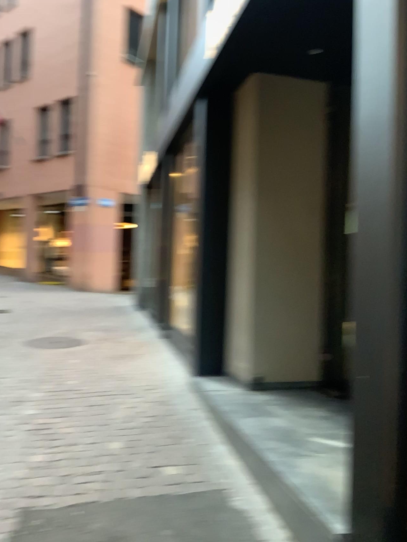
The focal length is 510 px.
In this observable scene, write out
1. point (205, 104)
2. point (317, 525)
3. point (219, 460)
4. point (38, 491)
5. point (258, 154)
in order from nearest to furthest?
1. point (317, 525)
2. point (38, 491)
3. point (219, 460)
4. point (258, 154)
5. point (205, 104)

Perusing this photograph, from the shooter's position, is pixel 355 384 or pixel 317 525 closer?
pixel 355 384

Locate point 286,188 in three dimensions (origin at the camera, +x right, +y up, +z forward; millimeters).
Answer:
(696, 692, 4278)

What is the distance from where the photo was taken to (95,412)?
381 centimetres

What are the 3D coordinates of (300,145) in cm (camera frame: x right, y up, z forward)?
(83, 106, 432)

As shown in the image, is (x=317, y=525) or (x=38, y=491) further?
(x=38, y=491)

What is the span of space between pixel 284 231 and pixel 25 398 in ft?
8.09

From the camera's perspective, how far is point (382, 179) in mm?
1665

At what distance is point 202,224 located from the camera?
4.68 metres

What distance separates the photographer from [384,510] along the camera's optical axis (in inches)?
65.6

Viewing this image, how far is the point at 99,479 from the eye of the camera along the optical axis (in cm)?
278

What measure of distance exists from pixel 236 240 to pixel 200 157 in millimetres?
942

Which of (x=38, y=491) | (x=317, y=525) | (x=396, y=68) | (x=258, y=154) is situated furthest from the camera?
(x=258, y=154)

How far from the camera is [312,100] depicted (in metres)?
4.35

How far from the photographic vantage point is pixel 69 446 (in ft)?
10.5

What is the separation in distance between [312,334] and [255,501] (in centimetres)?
197

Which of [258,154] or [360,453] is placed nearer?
[360,453]

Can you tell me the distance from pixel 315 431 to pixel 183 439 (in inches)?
34.7

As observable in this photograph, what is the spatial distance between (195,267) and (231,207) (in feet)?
2.10

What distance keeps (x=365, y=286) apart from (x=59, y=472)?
6.73 ft

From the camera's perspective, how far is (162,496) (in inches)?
103

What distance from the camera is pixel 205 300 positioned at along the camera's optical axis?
4662mm

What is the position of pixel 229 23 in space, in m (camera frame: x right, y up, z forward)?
(0.17, 1.67, 3.42)
